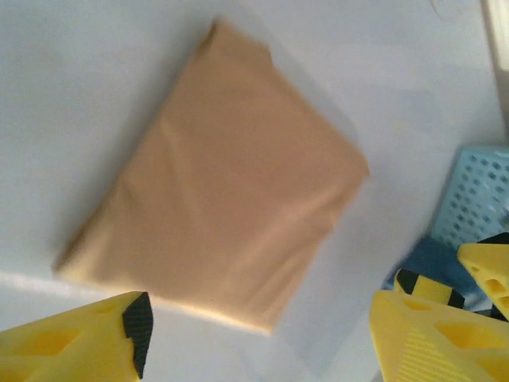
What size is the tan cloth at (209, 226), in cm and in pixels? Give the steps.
Actual size ≈ 17.8 cm
Endpoints: (162, 299), (297, 93)
Size in the image = √((297 - 162)² + (299 - 93)²) = 246 px
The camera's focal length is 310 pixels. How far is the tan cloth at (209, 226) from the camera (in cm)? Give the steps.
Depth = focal length × actual size / size in the image = 310 × 17.8 / 246 = 22.4 cm
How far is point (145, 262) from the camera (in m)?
0.209
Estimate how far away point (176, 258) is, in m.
0.217
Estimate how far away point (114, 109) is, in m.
0.192
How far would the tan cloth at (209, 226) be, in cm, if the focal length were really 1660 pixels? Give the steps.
Depth = focal length × actual size / size in the image = 1660 × 17.8 / 246 = 120.1 cm
